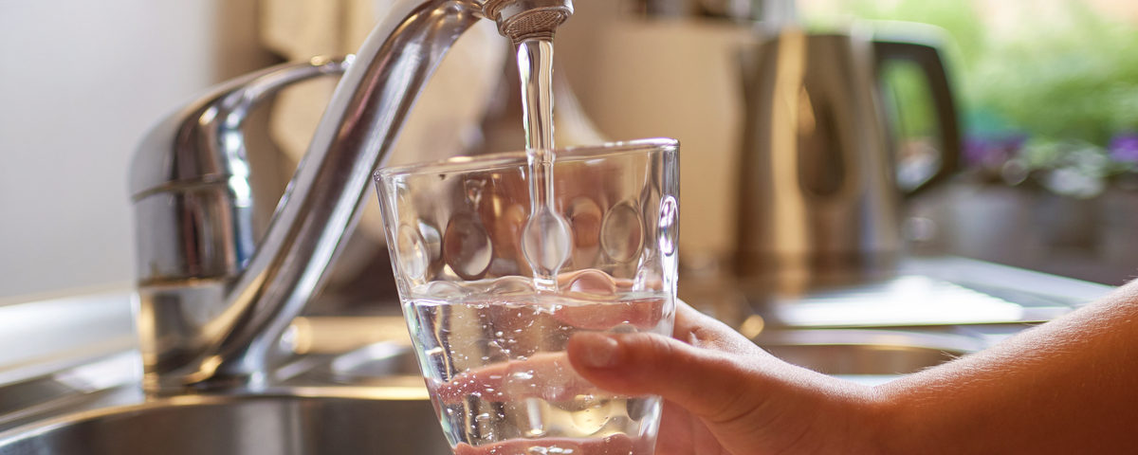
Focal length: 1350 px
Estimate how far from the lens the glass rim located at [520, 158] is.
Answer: The camera is 39.7 cm from the glass rim located at [520, 158].
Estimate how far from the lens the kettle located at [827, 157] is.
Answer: The camera is 107.3 cm from the kettle located at [827, 157].
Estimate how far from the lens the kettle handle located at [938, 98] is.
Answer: The camera is 112.2 cm from the kettle handle located at [938, 98].
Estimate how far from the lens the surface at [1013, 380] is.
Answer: The camera is 43.7 cm from the surface at [1013, 380].
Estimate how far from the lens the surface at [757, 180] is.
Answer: The camera is 110.4 cm from the surface at [757, 180].
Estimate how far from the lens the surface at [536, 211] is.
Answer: The camera is 40.3 cm from the surface at [536, 211].
